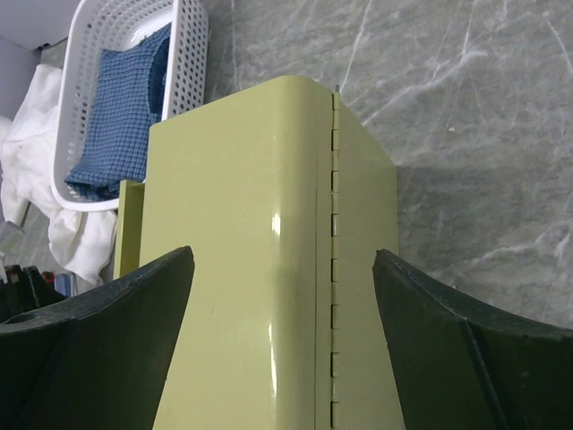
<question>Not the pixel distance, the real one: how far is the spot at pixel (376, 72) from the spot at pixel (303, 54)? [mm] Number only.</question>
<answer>102</answer>
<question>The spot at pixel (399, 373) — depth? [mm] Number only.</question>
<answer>111</answer>
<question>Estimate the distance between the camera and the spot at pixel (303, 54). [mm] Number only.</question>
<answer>436</answer>
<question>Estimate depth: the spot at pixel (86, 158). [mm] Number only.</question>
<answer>531</answer>
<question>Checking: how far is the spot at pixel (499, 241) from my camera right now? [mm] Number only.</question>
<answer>308</answer>
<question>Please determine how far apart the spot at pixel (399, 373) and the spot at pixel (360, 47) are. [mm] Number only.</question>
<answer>379</answer>
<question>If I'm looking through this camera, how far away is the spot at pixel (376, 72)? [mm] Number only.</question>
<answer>386</answer>
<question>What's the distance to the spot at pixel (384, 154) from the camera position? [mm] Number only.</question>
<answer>315</answer>
